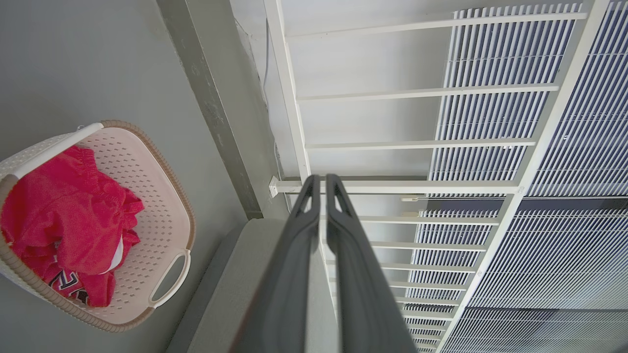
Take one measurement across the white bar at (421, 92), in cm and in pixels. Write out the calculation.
Physical size ≈ 76.5 cm
Opposite edges: (297, 99), (558, 86)
Size in pixels = √((558 - 297)² + (99 - 86)²) = 261 px
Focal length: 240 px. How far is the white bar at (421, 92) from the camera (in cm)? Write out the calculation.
Depth = focal length · physical size / size in pixels = 240 · 76.5 / 261 = 70.3 cm
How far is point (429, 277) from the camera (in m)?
1.281
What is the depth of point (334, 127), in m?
1.097
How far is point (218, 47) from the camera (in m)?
0.681
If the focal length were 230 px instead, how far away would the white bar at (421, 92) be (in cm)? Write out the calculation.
Depth = focal length · physical size / size in pixels = 230 · 76.5 / 261 = 67.4 cm
